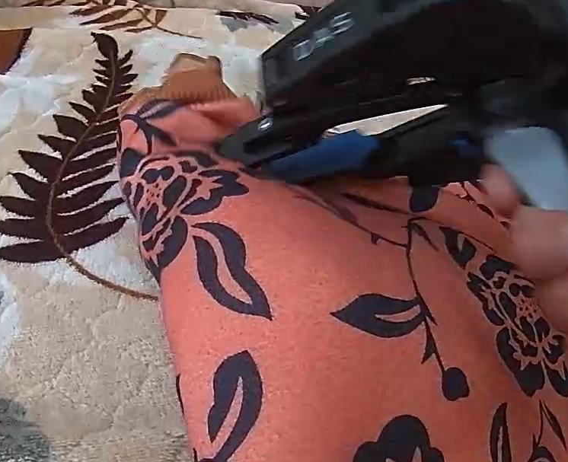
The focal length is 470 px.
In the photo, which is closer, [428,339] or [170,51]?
[428,339]

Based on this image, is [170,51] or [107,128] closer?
[107,128]

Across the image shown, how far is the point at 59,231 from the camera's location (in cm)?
19.1

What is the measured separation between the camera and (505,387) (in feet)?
0.491

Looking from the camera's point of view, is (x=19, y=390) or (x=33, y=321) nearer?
(x=19, y=390)

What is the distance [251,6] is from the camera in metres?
0.494

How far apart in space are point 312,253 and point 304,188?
38 millimetres

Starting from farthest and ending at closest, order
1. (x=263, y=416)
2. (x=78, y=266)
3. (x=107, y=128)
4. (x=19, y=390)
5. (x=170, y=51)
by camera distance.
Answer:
(x=170, y=51) > (x=107, y=128) > (x=78, y=266) > (x=19, y=390) > (x=263, y=416)

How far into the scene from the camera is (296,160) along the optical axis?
0.585 ft

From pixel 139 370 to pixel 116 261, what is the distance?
2.09 inches

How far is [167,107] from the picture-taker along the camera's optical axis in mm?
205

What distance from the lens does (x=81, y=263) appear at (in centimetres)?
18.3

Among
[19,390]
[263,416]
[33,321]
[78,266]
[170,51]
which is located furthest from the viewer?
[170,51]

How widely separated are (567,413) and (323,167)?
5.60 inches

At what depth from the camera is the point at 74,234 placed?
0.192m

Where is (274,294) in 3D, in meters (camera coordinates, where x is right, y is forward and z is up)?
(-0.003, 0.134, -0.018)

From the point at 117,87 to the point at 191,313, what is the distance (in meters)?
0.215

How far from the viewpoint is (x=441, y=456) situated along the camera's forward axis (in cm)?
12.0

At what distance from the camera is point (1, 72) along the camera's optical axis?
0.265 meters

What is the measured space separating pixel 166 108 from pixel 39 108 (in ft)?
0.331

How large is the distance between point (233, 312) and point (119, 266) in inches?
3.15

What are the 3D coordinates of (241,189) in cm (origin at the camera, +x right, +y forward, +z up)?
(-1.4, 16.1, 1.4)

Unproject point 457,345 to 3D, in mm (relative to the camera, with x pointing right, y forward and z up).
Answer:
(59, 147, -35)
